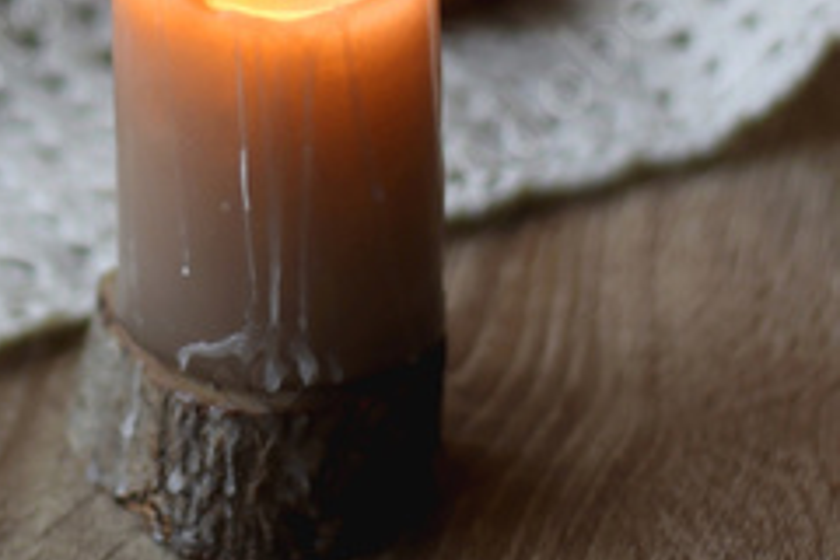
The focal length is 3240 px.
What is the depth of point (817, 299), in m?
0.676
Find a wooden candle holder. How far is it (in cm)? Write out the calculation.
Location: (257, 453)
Edges: (71, 425), (432, 484)
Size in pixels = √((432 − 71)² + (484 − 425)²) = 366 px
True size ≈ 7.0 cm
Depth = focal length × true size / size in pixels = 3240 × 7.0 / 366 = 62.0 cm
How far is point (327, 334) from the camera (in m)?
0.608
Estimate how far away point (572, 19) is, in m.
0.750
